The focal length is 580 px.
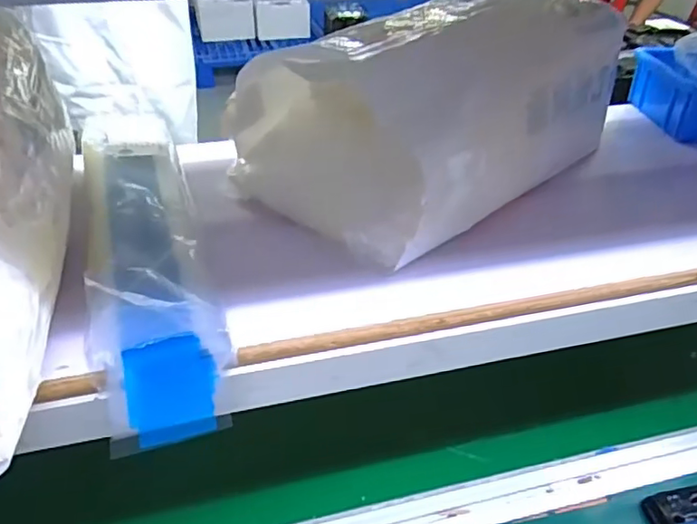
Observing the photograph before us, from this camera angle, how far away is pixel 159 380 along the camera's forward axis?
0.34 metres

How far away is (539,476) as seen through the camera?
56.1 centimetres

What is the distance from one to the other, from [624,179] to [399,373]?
34.3 cm

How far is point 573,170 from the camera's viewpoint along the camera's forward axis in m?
0.60

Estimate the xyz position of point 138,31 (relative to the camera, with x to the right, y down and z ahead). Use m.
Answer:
(-0.417, -0.460, 1.147)

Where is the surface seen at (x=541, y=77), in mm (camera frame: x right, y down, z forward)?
(152, -145, 451)

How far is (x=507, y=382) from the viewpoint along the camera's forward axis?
0.65 m

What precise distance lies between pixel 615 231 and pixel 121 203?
461 mm

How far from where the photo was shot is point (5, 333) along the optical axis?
0.969 feet

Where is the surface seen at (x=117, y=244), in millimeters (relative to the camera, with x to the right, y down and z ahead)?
(-168, -13, 421)

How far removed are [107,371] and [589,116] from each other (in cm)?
47.4

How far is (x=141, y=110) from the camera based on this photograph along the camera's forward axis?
121.7cm

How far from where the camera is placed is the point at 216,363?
0.36 meters

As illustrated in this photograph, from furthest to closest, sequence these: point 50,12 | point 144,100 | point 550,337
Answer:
point 144,100
point 50,12
point 550,337

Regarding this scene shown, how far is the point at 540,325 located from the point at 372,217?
0.505 ft

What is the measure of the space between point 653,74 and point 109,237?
0.59 meters

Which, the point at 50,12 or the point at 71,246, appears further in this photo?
the point at 50,12

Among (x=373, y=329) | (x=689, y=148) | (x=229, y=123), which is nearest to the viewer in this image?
(x=373, y=329)

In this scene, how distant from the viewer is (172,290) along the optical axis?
1.247 feet

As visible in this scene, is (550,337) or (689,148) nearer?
(550,337)

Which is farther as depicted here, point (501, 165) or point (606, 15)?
point (606, 15)

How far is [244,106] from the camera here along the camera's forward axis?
0.50m

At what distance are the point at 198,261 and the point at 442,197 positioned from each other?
181mm
